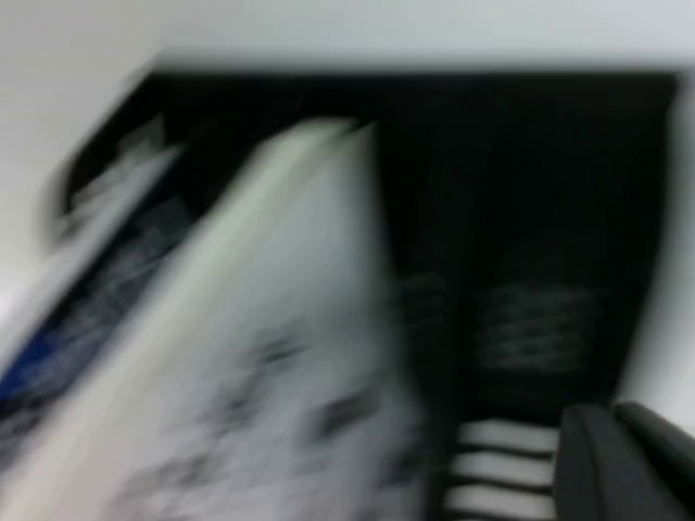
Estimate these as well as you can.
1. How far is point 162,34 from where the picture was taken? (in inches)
Approx. 12.6 inches
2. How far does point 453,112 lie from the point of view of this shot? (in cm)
Approx. 30.7 centimetres
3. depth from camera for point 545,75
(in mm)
Approx. 284 millimetres
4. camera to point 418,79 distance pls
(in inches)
Approx. 11.9 inches
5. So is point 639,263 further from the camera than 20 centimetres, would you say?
Yes
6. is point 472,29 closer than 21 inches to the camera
Yes
